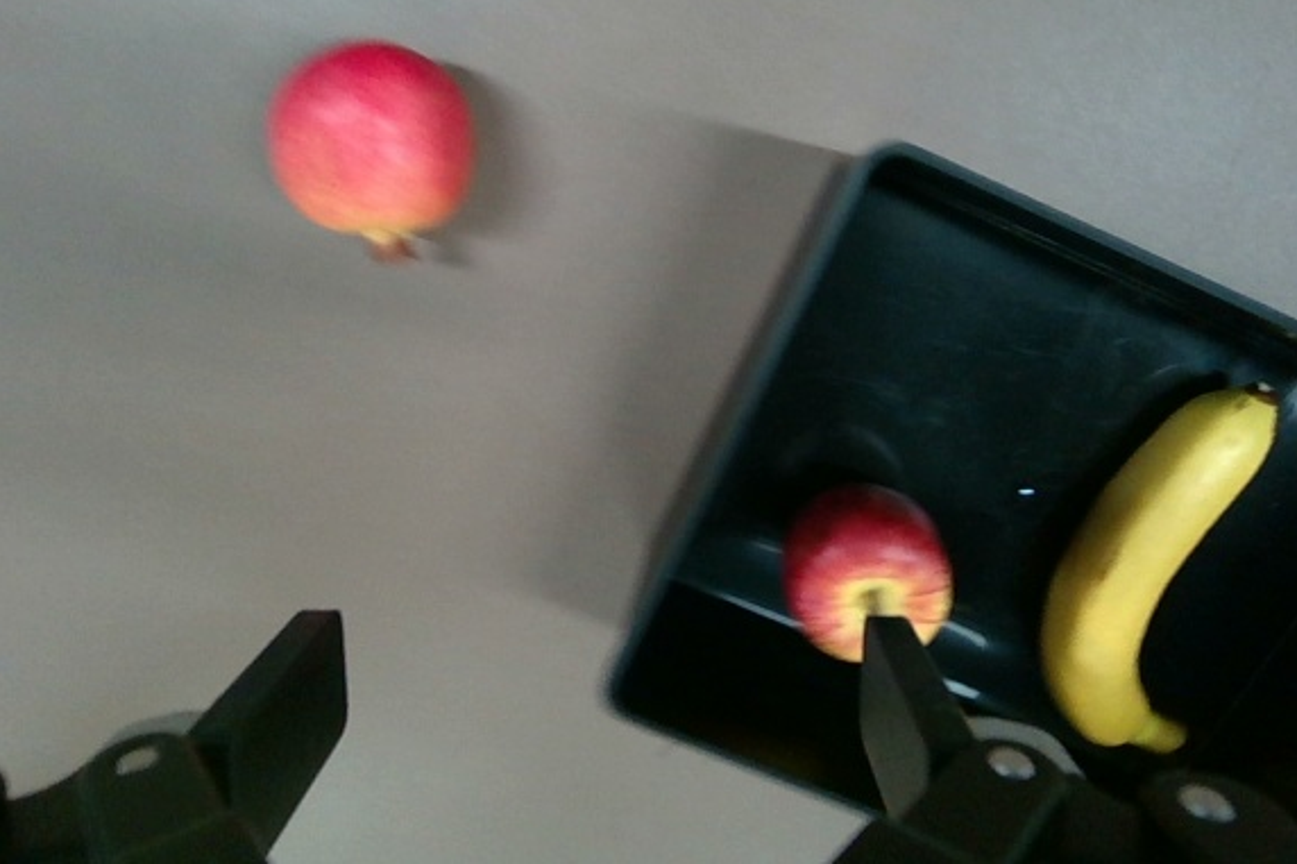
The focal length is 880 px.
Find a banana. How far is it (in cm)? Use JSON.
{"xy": [1191, 468], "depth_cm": 36.8}
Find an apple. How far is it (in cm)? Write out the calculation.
Position in the image: (865, 556)
Opposite edges: (785, 591), (942, 547)
Size in the image = sqrt((942 - 785)**2 + (591 - 547)**2) = 163 px
True size ~ 6.7 cm
Depth = focal length * true size / size in the image = 880 * 6.7 / 163 = 36.2 cm
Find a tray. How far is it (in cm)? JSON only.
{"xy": [971, 352], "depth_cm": 39.7}
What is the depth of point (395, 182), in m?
0.328
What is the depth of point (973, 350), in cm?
39.6
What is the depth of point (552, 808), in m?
0.480
